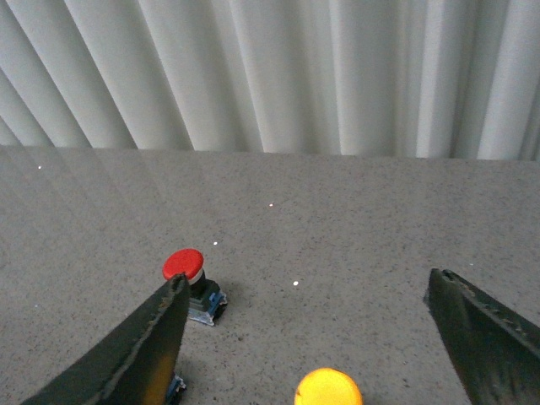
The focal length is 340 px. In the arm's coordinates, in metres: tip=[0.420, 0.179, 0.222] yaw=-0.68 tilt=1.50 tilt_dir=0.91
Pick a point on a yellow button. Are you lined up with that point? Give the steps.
Yellow button: pixel (326, 386)
Spot straight below the gripper: below the image
Error right in the image ~ -0.001 m
Error up in the image ~ 0.034 m
Image right, in the arm's axes = (cos(yaw), sin(yaw)) = (cos(-0.68), sin(-0.68)) = (0.778, -0.629)
Image up, in the arm's axes = (-sin(yaw), cos(yaw)) = (0.629, 0.778)
Move = error right * image right + error up * image up = -0.001 * (0.778, -0.629) + 0.034 * (0.629, 0.778) = (0.021, 0.027) m
Goal = tip + move = (0.420, 0.179) + (0.021, 0.027) = (0.441, 0.206) m
Distance to move = sqrt(0.021**2 + 0.027**2) = 0.034 m
Lined up (within 0.02 m)? 0.034 >= 0.02, so no
